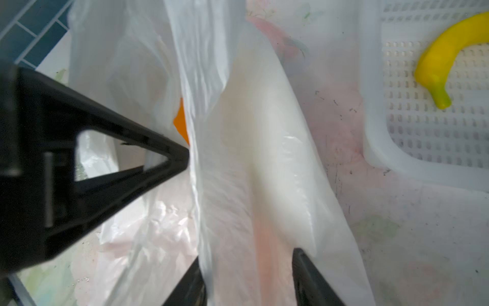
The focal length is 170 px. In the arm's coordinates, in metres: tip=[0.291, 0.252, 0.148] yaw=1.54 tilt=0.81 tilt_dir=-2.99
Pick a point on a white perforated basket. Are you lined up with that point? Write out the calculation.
White perforated basket: at (396, 164)
Going straight down, the gripper lands at: (267, 235)
Error right in the picture ~ 0.101 m
Error up in the picture ~ 0.053 m
Picture right, in the arm's axes = (cos(yaw), sin(yaw)) = (cos(1.54), sin(1.54)) = (0.031, 1.000)
Picture up, in the arm's axes = (-sin(yaw), cos(yaw)) = (-1.000, 0.031)
Move = error right * picture right + error up * picture up = 0.101 * (0.031, 1.000) + 0.053 * (-1.000, 0.031) = (-0.050, 0.103) m
New position = tip + move = (0.291, 0.252) + (-0.050, 0.103) = (0.241, 0.355) m
Distance to move = sqrt((-0.050)**2 + 0.103**2) = 0.114 m
Lined up (within 0.02 m)? 0.114 >= 0.02, so no
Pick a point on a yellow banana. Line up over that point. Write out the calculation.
Yellow banana: at (444, 58)
Going straight down, the gripper lands at: (267, 235)
Error right in the picture ~ 0.224 m
Error up in the picture ~ 0.193 m
Picture right, in the arm's axes = (cos(yaw), sin(yaw)) = (cos(1.54), sin(1.54)) = (0.031, 1.000)
Picture up, in the arm's axes = (-sin(yaw), cos(yaw)) = (-1.000, 0.031)
Move = error right * picture right + error up * picture up = 0.224 * (0.031, 1.000) + 0.193 * (-1.000, 0.031) = (-0.186, 0.230) m
New position = tip + move = (0.291, 0.252) + (-0.186, 0.230) = (0.105, 0.482) m
Distance to move = sqrt((-0.186)**2 + 0.230**2) = 0.296 m
Already lined up (within 0.02 m)? 0.296 >= 0.02, so no
